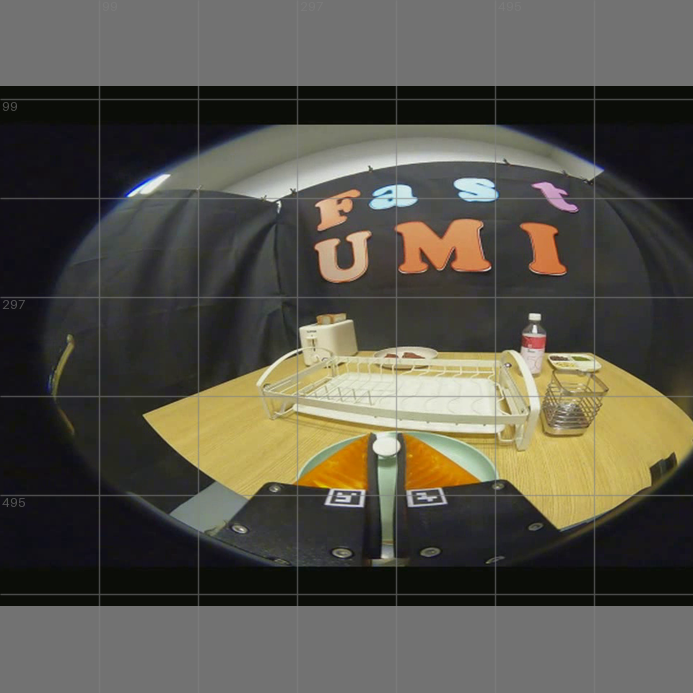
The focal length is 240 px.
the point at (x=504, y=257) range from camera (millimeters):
629
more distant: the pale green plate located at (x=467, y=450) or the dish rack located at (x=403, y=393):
dish rack
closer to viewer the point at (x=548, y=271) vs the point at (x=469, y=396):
point at (x=469, y=396)
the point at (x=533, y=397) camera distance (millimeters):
194
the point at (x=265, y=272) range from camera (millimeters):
1082
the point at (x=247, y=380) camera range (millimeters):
722
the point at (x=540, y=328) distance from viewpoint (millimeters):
409
